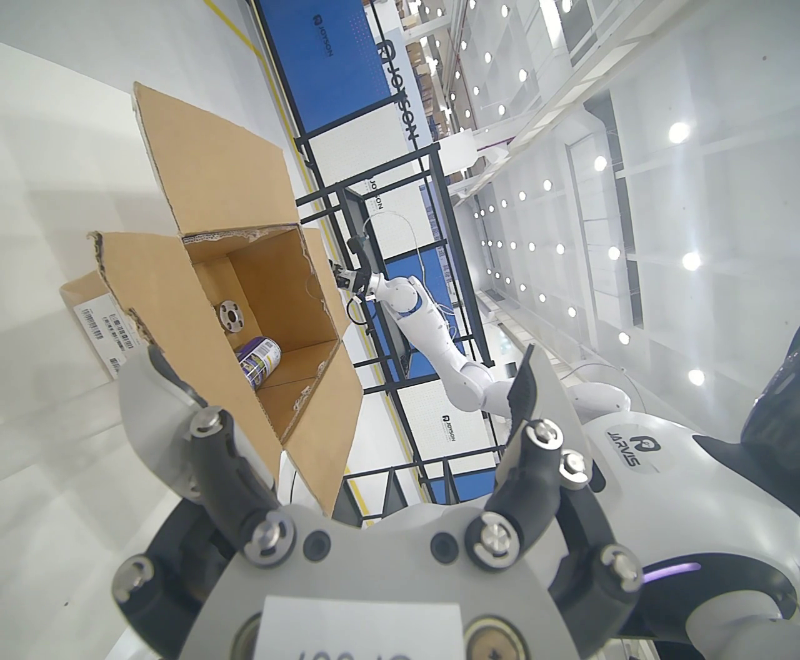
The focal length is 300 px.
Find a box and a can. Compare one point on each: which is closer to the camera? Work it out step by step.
Box: pixel (257, 260), depth ≈ 55.2 cm
Can: pixel (259, 356), depth ≈ 47.9 cm
Comparison: 47.9 < 55.2
Answer: can
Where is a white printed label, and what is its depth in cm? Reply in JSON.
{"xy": [112, 333], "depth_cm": 29.2}
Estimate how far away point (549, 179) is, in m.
4.832
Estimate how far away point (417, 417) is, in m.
3.615
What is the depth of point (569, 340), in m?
5.553
